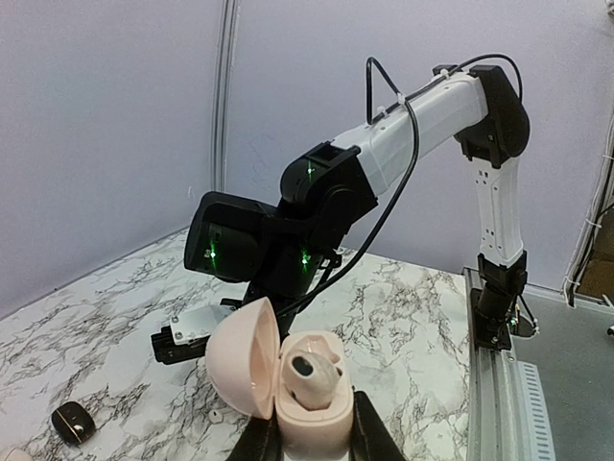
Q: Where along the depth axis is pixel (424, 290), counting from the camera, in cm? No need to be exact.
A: Estimated at 63cm.
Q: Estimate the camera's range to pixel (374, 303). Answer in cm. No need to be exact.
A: Looks like 57cm.
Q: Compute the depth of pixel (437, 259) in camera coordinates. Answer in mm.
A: It's roughly 770mm from the lens.
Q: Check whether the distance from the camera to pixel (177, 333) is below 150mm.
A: No.
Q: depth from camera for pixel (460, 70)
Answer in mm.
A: I'd estimate 325mm.
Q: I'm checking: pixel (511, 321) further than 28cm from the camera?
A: Yes.
